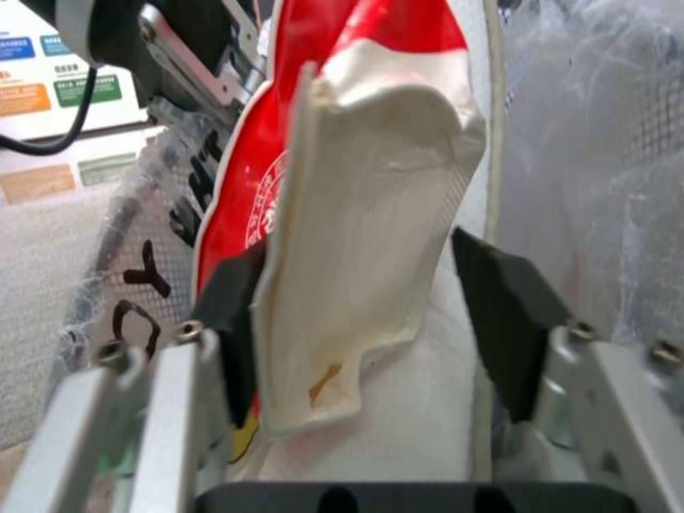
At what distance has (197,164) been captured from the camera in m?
0.19

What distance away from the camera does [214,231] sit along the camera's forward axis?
0.16 m

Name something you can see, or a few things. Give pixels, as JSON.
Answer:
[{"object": "carton", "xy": [356, 234]}]

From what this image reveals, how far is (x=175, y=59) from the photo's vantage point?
173 mm
